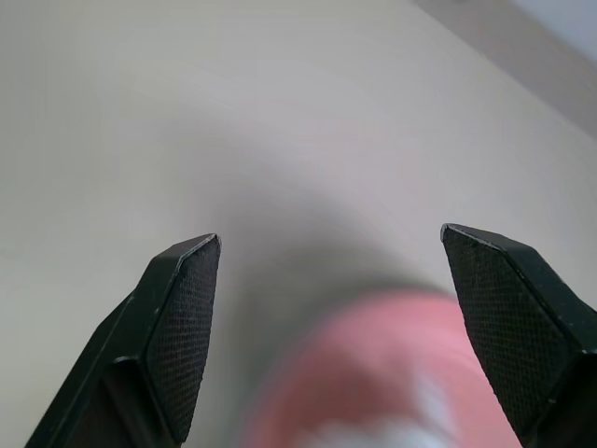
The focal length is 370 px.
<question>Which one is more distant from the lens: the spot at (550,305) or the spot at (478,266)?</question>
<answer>the spot at (478,266)</answer>
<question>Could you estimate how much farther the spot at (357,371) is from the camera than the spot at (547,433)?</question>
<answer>roughly 10.9 cm</answer>
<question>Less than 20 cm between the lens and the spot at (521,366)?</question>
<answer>yes</answer>
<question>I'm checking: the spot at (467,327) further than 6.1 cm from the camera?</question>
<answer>yes</answer>
